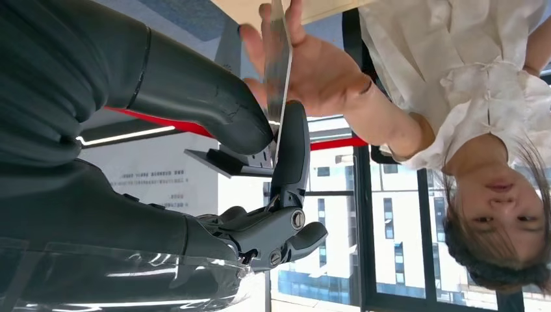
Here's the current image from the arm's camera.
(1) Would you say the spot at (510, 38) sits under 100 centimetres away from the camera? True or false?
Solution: true
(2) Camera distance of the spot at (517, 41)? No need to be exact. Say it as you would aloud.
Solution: fifty-two centimetres
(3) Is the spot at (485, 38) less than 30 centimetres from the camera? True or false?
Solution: false
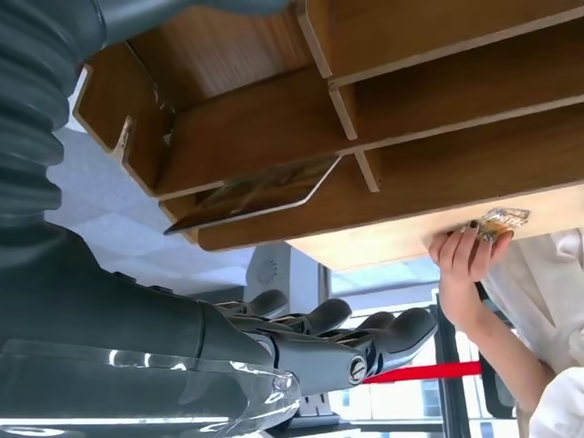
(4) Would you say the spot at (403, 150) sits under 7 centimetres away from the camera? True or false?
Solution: false
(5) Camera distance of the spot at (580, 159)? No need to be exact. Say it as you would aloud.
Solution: twelve centimetres
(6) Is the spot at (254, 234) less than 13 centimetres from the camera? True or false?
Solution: false
